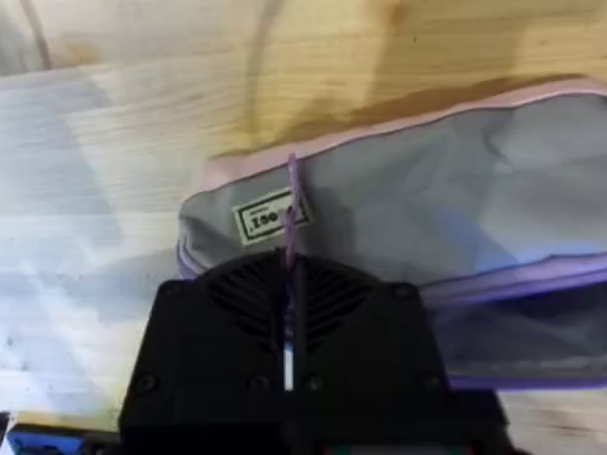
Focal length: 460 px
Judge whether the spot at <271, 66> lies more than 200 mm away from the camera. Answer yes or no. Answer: Yes
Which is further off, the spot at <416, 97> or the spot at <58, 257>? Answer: The spot at <58, 257>
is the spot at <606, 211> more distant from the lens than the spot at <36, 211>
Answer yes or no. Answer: No
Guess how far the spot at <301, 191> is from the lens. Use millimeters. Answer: 217 mm
